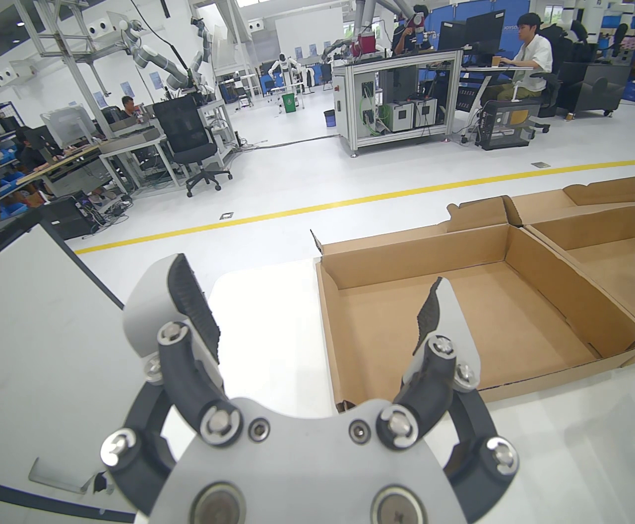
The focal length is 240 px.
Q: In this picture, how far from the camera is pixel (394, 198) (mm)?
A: roughly 1970 millimeters
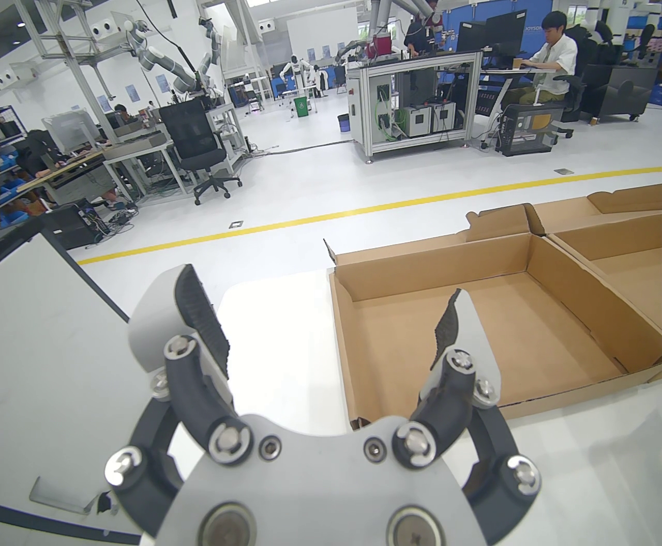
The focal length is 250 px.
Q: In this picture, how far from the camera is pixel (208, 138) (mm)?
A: roughly 2742 millimeters
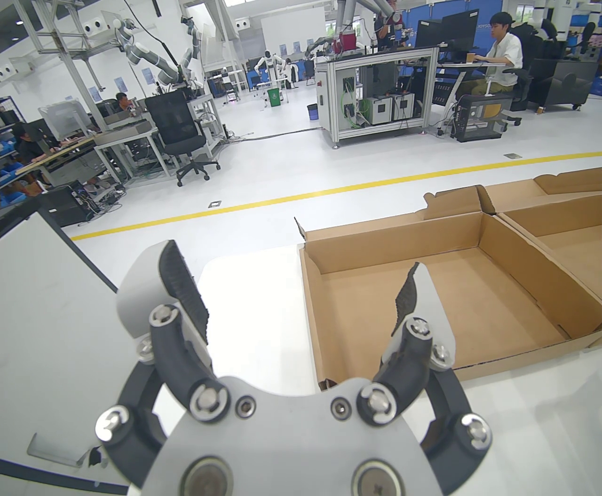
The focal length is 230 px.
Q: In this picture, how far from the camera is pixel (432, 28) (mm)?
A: roughly 2333 millimeters
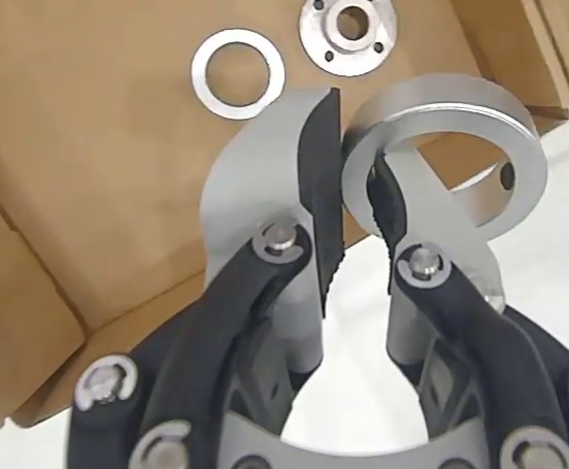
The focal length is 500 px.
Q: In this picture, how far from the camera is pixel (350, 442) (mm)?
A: roughly 356 millimeters
